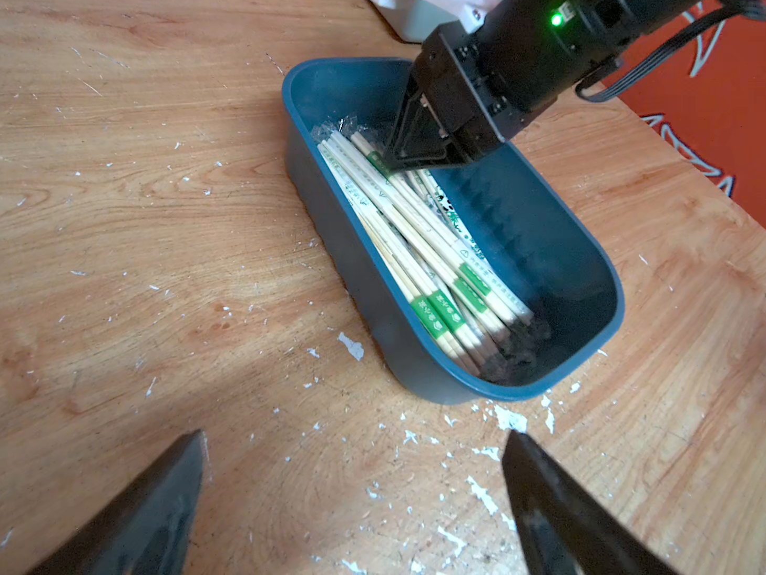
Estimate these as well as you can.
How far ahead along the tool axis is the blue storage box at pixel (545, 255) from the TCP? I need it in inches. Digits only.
7
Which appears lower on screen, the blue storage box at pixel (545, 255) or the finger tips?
the finger tips
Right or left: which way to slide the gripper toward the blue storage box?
right
